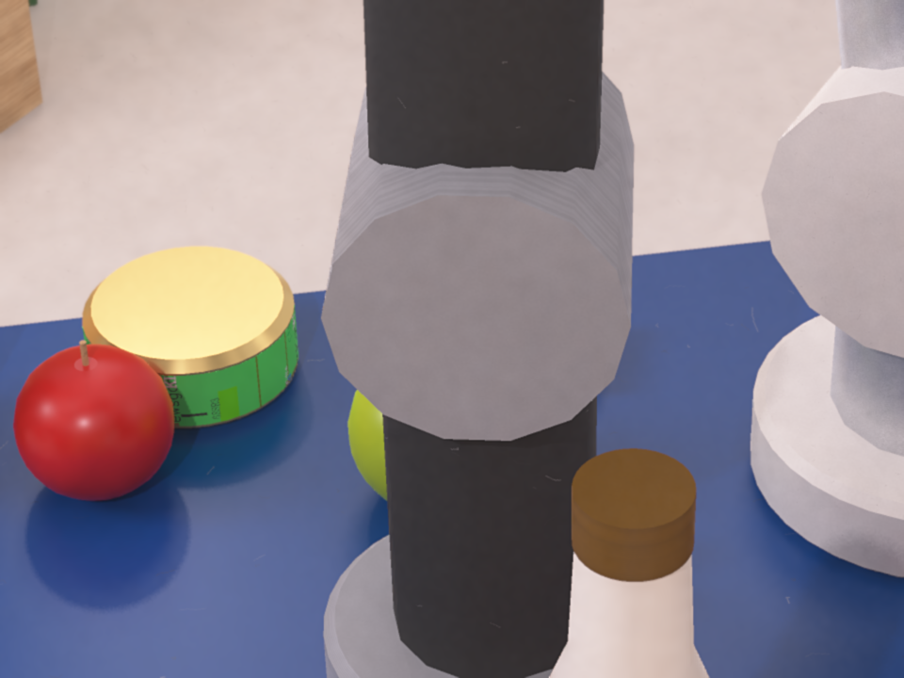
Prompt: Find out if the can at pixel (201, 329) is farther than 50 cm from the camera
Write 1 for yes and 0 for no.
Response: 1

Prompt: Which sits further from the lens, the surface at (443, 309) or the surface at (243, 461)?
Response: The surface at (243, 461)

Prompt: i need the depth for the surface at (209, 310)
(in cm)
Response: Roughly 100.5 cm

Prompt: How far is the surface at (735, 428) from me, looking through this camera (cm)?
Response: Roughly 99.2 cm

